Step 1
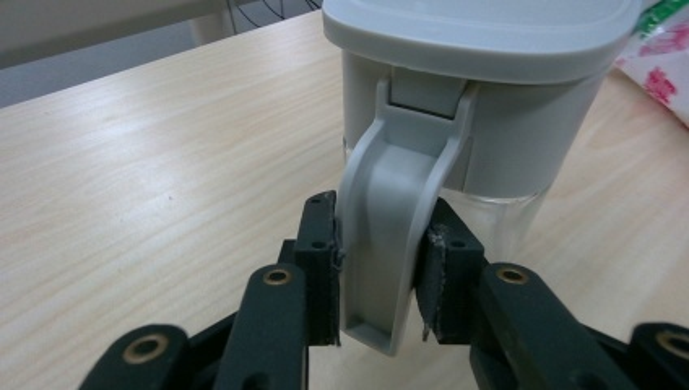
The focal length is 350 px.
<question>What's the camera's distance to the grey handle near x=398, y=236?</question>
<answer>0.083 metres.</answer>
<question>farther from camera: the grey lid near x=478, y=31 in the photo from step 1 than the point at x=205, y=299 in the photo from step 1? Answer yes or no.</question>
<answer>No.</answer>
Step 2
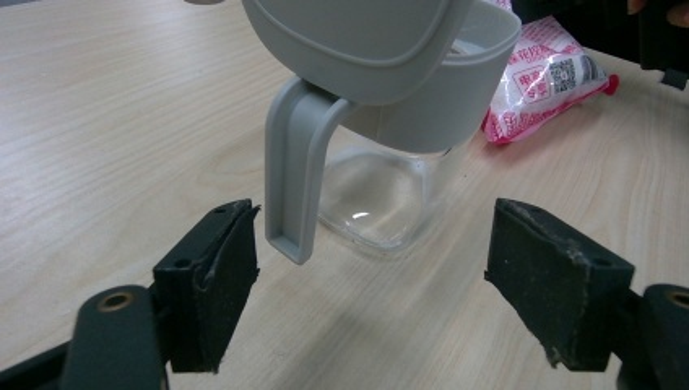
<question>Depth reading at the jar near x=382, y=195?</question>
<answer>0.209 metres.</answer>
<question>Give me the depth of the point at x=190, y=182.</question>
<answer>0.202 metres.</answer>
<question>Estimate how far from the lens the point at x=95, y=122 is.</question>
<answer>0.231 metres.</answer>
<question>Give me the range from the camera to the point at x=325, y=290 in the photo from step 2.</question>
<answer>0.163 metres.</answer>
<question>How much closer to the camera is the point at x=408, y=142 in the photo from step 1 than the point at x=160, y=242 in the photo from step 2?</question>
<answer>0.086 metres.</answer>
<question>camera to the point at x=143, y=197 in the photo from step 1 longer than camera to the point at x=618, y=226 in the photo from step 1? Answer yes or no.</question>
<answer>Yes.</answer>
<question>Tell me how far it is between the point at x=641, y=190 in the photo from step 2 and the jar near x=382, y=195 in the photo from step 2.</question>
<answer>0.180 metres.</answer>
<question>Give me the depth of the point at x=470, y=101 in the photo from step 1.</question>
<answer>0.076 metres.</answer>
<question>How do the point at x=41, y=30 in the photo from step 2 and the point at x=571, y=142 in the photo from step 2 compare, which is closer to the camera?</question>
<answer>The point at x=571, y=142 in the photo from step 2.</answer>
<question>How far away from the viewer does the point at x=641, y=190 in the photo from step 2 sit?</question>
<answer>0.237 metres.</answer>
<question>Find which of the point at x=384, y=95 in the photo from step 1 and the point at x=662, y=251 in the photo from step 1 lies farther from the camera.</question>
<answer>The point at x=662, y=251 in the photo from step 1.</answer>
